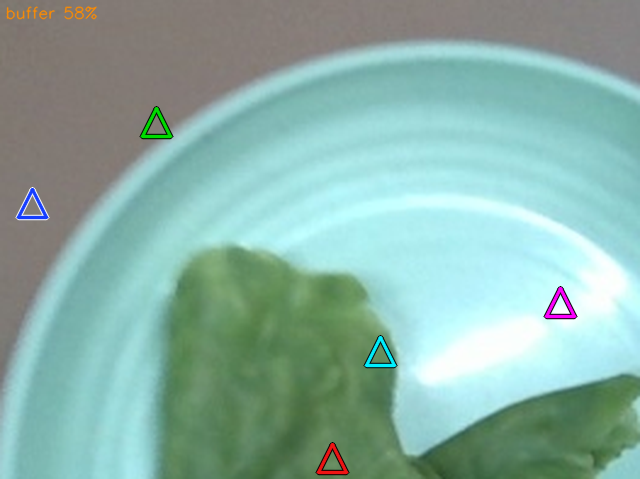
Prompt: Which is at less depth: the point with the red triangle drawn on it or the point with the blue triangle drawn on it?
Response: point with the red triangle drawn on it

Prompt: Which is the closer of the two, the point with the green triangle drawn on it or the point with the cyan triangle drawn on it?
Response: point with the cyan triangle drawn on it

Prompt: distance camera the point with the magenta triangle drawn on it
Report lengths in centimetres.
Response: 22.8

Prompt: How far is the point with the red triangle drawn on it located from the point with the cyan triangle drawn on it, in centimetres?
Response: 2.7

